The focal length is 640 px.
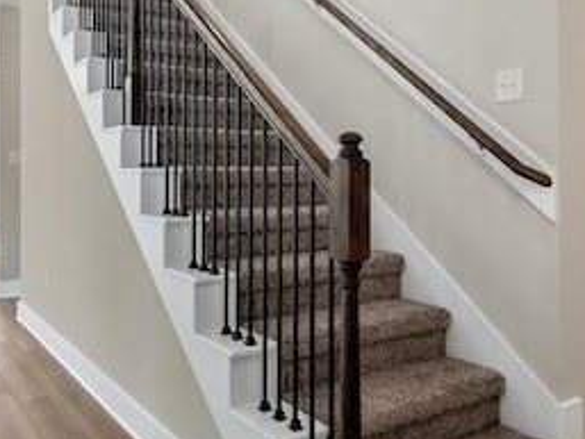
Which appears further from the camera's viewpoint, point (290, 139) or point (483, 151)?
point (483, 151)

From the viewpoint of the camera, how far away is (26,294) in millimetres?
4788

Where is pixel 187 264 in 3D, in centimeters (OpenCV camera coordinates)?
(-41, 17, 245)

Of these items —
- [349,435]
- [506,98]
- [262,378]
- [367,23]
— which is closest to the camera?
[349,435]

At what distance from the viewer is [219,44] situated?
85.6 inches

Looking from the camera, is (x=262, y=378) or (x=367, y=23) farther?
(x=367, y=23)

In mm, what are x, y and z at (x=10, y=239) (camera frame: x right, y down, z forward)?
(-2700, 193, 5974)

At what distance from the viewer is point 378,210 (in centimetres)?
302

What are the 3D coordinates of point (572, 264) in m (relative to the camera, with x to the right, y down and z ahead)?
(1.00, 0.16, 2.36)

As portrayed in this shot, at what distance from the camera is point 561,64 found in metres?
2.28

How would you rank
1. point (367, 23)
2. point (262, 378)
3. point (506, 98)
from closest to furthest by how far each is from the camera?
point (262, 378) → point (506, 98) → point (367, 23)

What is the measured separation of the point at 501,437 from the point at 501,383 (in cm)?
20

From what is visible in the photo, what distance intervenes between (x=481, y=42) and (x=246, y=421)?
1669 millimetres

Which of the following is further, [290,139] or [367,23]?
[367,23]

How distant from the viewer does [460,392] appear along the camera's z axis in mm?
2367

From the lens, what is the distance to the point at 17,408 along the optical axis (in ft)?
10.3

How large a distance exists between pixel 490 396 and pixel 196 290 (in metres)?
1.19

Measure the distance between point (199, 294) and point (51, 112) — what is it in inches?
92.7

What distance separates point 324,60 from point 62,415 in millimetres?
2198

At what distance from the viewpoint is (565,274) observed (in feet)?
7.67

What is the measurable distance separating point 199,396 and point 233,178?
1.13 metres

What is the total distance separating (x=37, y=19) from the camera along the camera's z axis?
173 inches

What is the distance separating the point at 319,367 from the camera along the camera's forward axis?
2.33 meters
